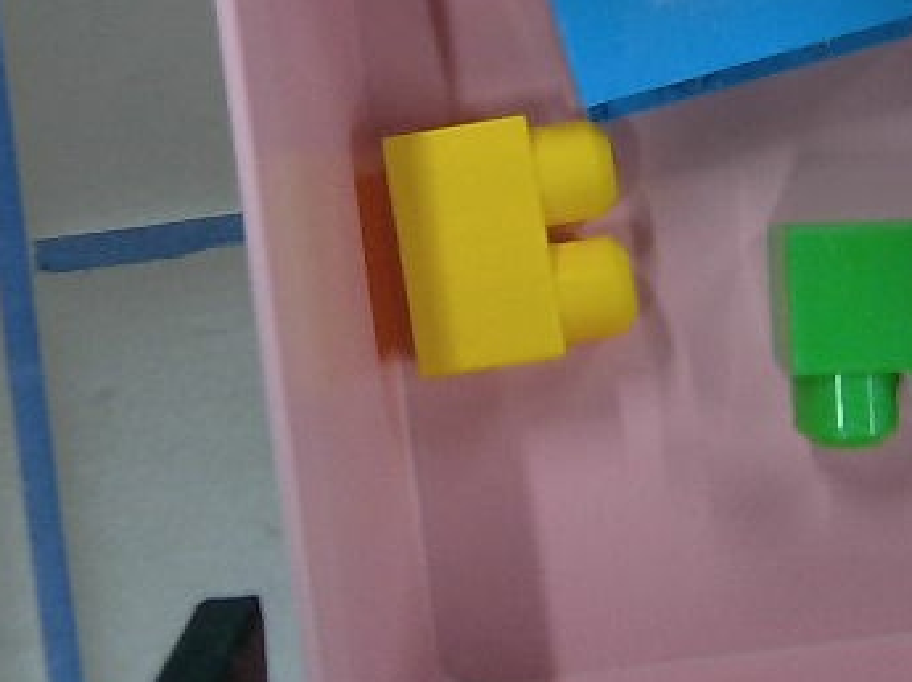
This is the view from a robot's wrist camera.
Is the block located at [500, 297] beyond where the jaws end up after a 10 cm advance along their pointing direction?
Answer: Yep.
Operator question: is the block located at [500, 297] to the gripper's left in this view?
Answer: Yep.
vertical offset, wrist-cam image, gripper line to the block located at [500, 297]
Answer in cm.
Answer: up: 0.8
